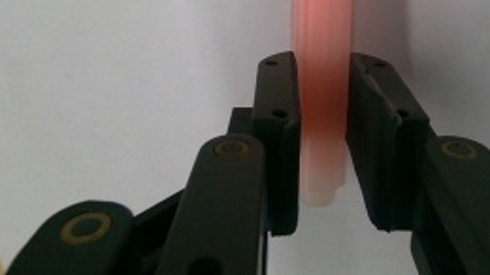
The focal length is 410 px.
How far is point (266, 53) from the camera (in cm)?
13.7
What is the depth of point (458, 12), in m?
0.109
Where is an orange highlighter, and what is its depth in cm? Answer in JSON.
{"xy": [323, 0], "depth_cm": 9.1}
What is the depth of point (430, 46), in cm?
11.4
